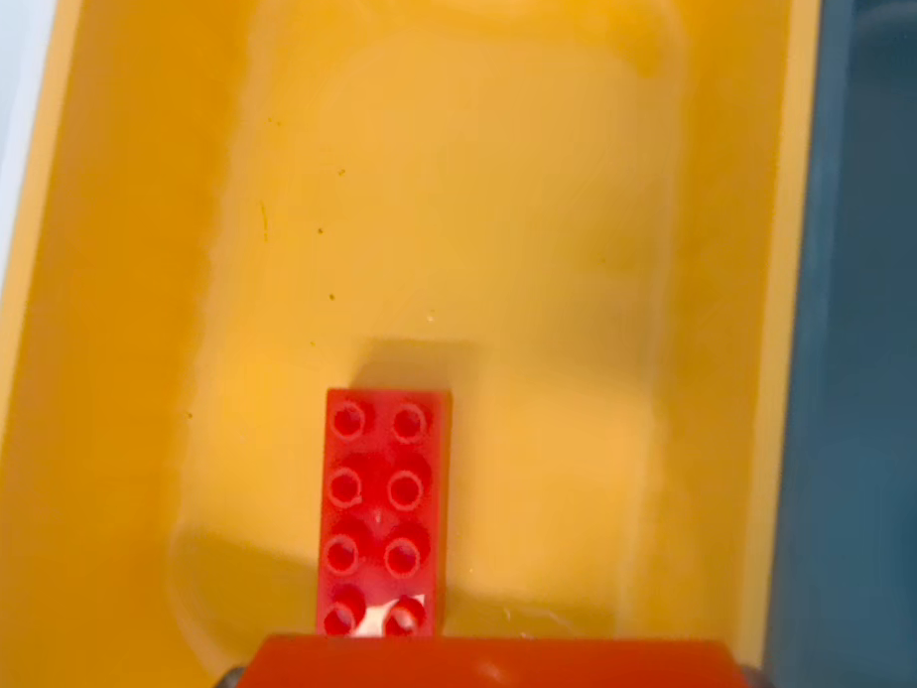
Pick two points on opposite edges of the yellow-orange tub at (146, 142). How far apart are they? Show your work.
Real size ≈ 16.2 cm
Edges: (9, 265), (789, 335)
Apparent size = √((789 - 9)² + (335 - 265)²) = 783 px
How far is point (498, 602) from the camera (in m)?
0.19
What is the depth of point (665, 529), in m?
0.18
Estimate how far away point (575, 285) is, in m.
0.20
